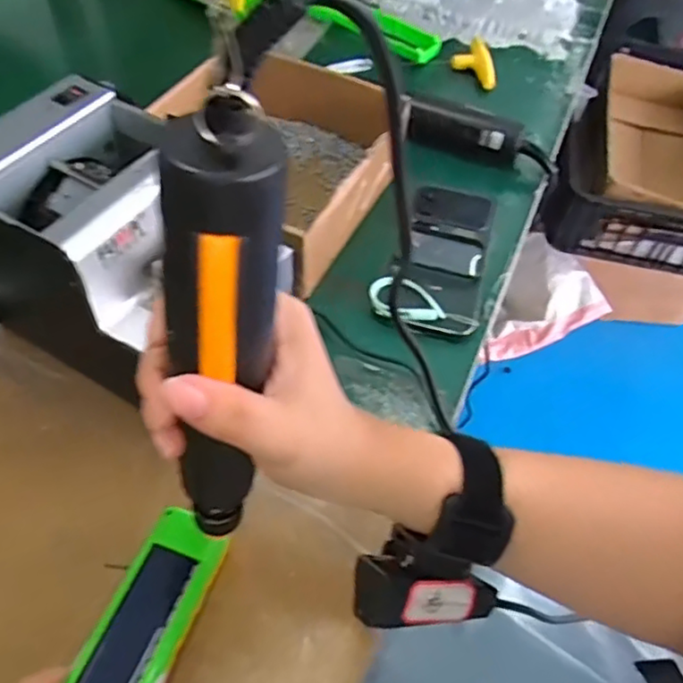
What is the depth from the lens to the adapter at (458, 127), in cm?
62.4
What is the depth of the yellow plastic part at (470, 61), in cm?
72.4
